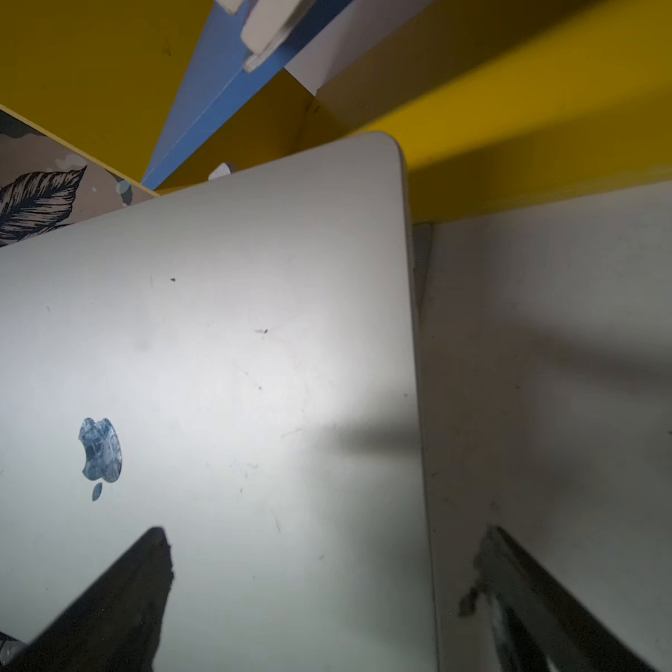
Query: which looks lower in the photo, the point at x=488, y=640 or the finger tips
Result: the point at x=488, y=640
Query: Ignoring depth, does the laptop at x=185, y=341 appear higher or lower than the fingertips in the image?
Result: higher
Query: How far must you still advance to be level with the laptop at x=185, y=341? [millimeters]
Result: 69 millimeters
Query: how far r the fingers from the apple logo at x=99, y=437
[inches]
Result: 5.1 inches
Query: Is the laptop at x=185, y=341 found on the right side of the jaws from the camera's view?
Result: no
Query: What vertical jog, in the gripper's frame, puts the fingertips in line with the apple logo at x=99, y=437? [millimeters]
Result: 30 millimeters down
